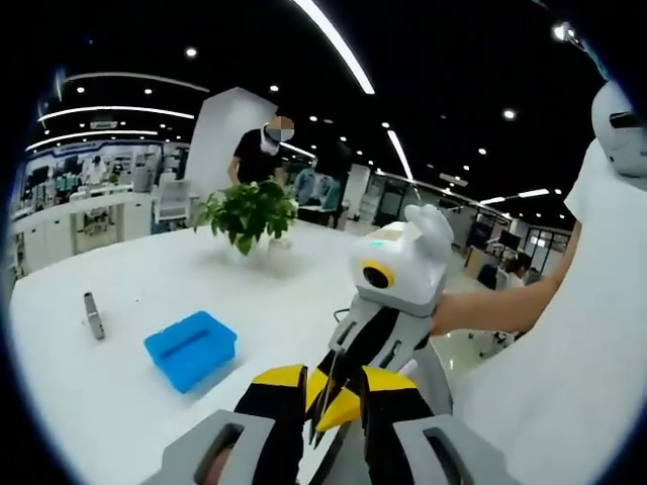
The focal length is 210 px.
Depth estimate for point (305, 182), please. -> Approximately 2.48 m
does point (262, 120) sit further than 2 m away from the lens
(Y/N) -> Y
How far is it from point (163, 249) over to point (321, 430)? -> Approximately 0.95 m
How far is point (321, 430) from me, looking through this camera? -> Approximately 0.13 m
